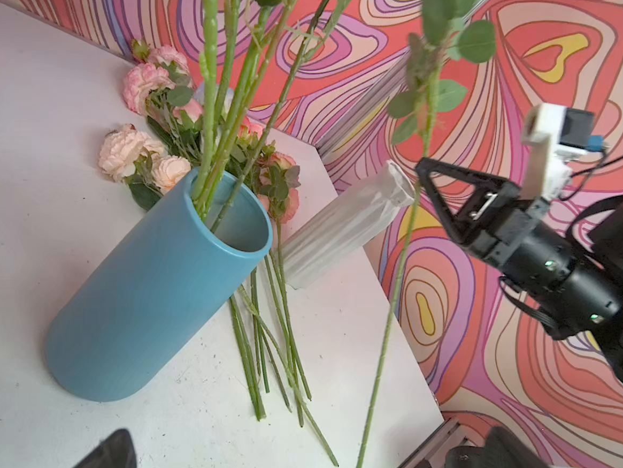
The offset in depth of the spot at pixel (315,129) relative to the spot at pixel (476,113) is 188 mm.
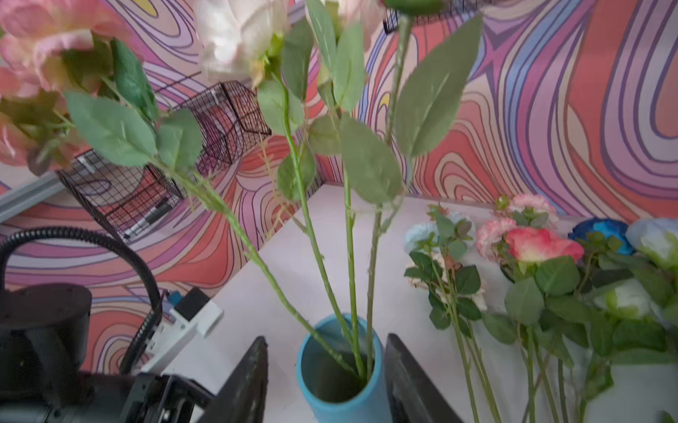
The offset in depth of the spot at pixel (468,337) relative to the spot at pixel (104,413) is 183 mm.
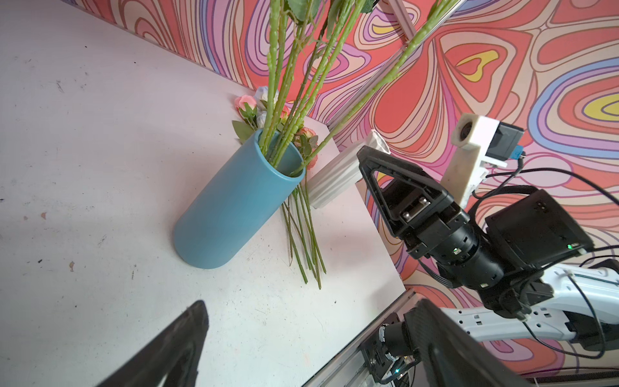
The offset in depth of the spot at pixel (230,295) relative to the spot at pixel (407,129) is -474 mm.
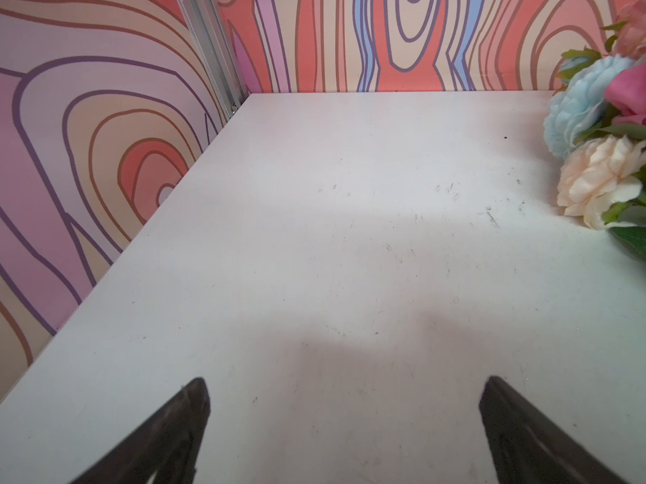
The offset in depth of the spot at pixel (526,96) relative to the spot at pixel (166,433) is 238 mm.
